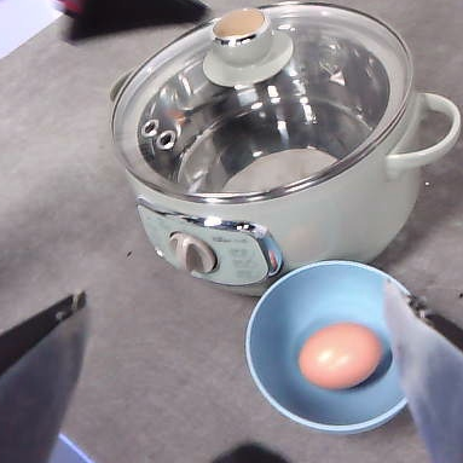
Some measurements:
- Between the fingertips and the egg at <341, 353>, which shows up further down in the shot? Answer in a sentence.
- The egg at <341, 353> is further down in the shot.
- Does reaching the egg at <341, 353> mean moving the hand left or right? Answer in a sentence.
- The egg at <341, 353> is positioned to the gripper's right.
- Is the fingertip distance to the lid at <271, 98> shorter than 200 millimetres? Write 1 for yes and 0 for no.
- 0
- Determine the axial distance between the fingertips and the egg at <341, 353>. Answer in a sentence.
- For the fingertips to be even with the egg at <341, 353>, the arm must advance 19 centimetres.
